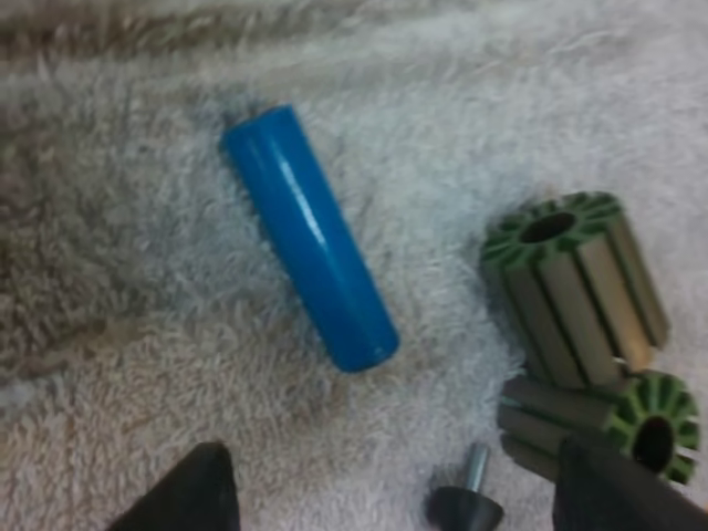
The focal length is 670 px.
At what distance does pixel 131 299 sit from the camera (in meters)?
0.15

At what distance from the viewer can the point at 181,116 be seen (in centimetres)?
15.2

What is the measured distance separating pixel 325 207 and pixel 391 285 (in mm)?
37

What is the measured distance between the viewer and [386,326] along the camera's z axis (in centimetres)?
16.5

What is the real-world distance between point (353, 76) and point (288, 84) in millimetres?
18

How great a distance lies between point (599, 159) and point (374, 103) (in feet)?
0.27

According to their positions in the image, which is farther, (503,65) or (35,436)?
(503,65)

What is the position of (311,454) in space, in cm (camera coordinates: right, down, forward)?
(-1.5, 4.5, 17.4)

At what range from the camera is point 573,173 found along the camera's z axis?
0.696ft

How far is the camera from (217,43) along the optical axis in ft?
0.51

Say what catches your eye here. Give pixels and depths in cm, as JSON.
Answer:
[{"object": "small black knob", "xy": [465, 503], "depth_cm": 18.5}, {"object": "loose blue cylinder", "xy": [311, 252], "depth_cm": 15.5}]

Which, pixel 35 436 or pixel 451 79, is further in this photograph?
pixel 451 79

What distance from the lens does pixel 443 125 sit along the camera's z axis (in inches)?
7.36

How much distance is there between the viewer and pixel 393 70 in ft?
0.58

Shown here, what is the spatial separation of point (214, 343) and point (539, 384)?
94 millimetres

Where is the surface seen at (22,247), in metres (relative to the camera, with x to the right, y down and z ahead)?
(-0.070, -0.006, 0.138)

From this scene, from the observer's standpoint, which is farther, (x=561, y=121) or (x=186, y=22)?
(x=561, y=121)

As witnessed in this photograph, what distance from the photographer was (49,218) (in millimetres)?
140
